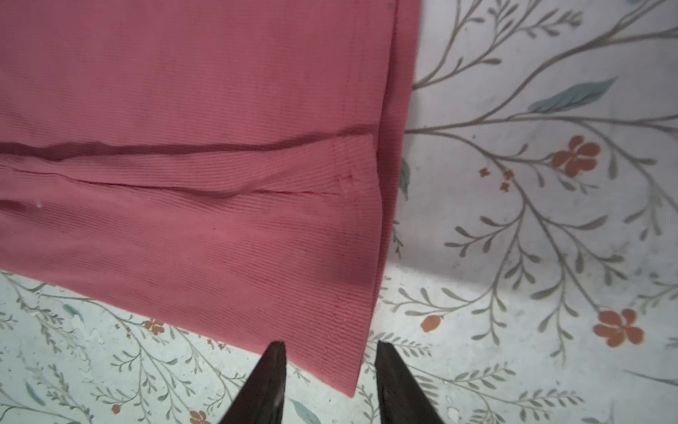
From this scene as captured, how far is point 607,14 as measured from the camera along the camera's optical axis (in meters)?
0.098

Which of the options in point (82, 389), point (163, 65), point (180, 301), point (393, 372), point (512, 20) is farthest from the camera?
point (82, 389)

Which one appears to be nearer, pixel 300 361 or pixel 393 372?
pixel 393 372

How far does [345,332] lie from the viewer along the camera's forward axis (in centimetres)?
13.6

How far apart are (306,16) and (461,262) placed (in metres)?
0.128

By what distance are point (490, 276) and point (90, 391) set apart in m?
0.300

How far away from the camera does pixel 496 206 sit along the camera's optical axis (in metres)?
0.118

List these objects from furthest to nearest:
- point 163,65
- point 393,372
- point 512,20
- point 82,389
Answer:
point 82,389, point 163,65, point 512,20, point 393,372

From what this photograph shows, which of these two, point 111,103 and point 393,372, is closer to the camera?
point 393,372

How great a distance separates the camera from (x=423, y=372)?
14.0cm

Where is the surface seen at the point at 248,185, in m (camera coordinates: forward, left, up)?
(0.123, 0.044, 0.012)

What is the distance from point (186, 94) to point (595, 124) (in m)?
0.184

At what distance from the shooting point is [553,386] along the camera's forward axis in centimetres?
12.9

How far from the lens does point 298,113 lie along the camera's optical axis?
12.0cm

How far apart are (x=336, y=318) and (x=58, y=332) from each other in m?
0.225

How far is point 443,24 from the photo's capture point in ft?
0.352

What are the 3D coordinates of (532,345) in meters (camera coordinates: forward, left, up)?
(0.127, -0.094, -0.061)

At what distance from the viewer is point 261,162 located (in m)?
0.120

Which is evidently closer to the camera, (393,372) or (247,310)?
(393,372)

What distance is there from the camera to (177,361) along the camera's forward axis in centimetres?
17.1

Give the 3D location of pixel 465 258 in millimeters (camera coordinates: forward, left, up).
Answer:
(124, -61, -21)

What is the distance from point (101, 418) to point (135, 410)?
0.040 meters

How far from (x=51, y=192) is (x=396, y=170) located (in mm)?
199
